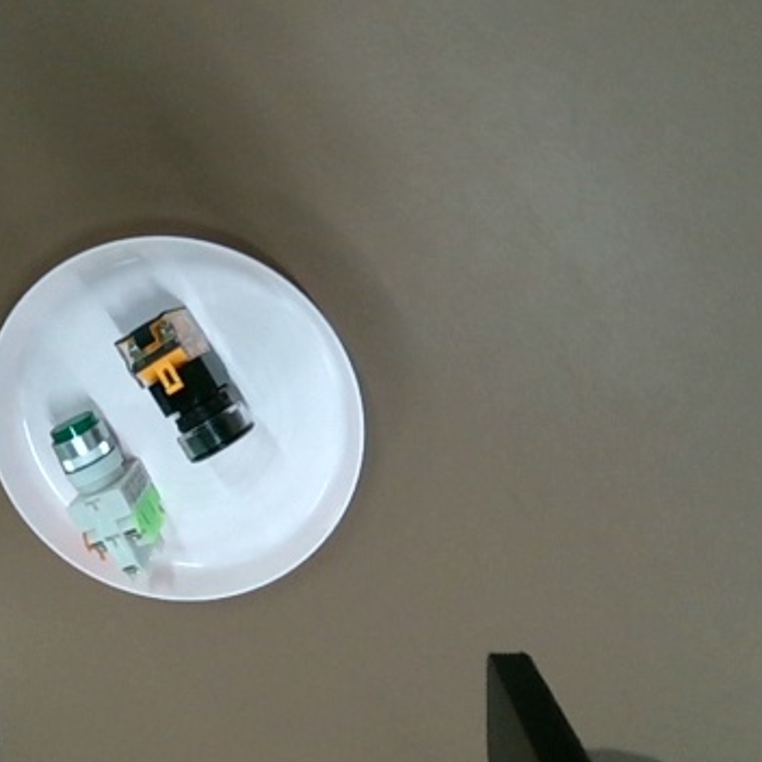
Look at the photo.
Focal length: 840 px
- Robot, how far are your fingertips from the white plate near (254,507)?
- 25.5 centimeters
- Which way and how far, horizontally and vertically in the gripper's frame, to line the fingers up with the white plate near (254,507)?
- left by 0.7 centimeters / down by 4.1 centimeters
